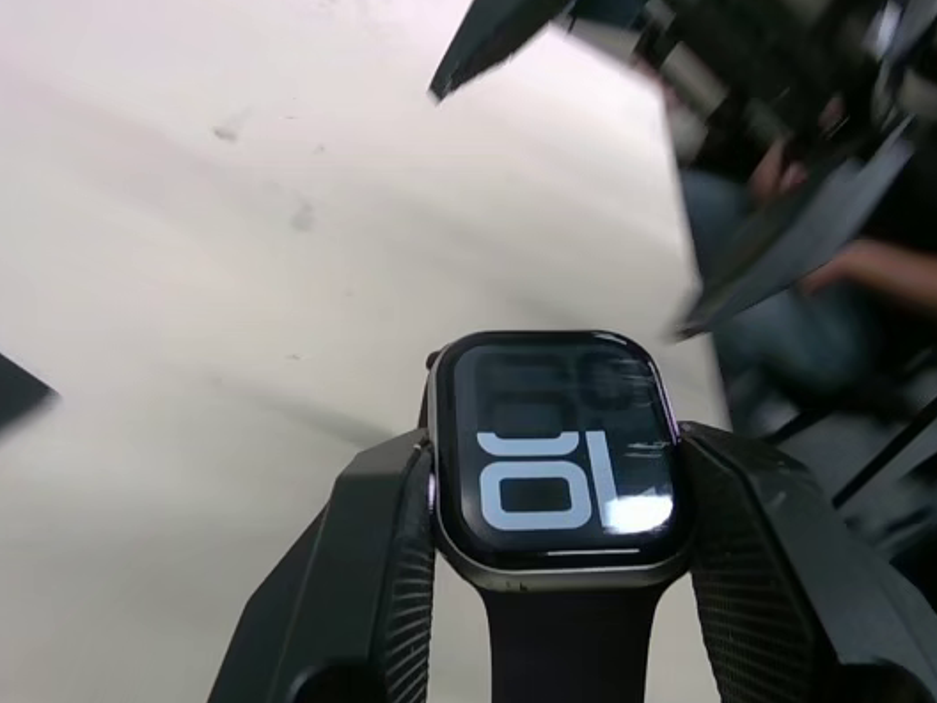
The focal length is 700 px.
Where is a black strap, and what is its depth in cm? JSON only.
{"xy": [566, 648], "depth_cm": 8.9}
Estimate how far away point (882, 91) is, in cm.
16.6
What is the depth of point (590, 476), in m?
0.093
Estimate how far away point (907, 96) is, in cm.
16.5
